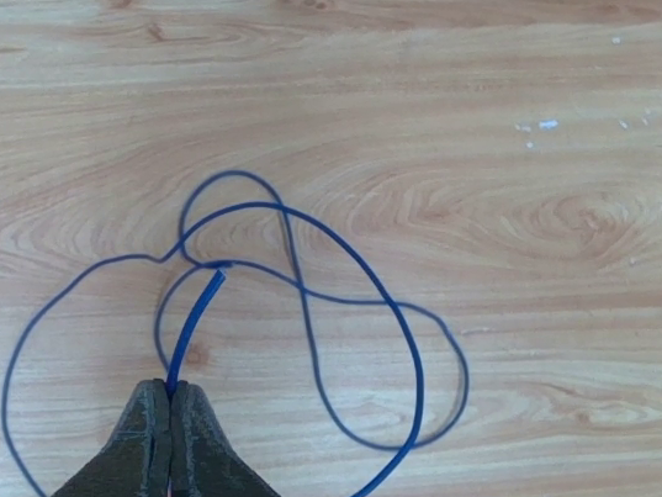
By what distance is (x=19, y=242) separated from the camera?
0.325 m

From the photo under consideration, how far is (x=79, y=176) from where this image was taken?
335mm

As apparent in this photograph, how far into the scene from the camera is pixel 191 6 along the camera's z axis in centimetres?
35.6

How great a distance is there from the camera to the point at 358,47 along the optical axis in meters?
0.377

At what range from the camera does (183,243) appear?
34.5 cm

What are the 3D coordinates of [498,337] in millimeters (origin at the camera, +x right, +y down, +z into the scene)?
(74, 41, 386)

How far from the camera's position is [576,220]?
402 millimetres

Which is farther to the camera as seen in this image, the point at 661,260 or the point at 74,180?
the point at 661,260

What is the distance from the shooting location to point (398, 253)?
14.76 inches

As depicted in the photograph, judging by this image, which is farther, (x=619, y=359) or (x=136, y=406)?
(x=619, y=359)

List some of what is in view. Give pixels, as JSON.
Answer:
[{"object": "blue cable", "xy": [185, 317]}]

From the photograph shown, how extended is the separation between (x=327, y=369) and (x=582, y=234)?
0.451 feet

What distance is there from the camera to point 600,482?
1.296 feet

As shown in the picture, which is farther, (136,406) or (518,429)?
(518,429)

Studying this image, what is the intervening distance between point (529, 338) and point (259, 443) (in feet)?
0.442

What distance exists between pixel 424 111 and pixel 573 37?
0.082 metres

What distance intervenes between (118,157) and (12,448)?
133mm

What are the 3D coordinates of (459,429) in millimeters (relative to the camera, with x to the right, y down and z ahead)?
(56, 83, 376)
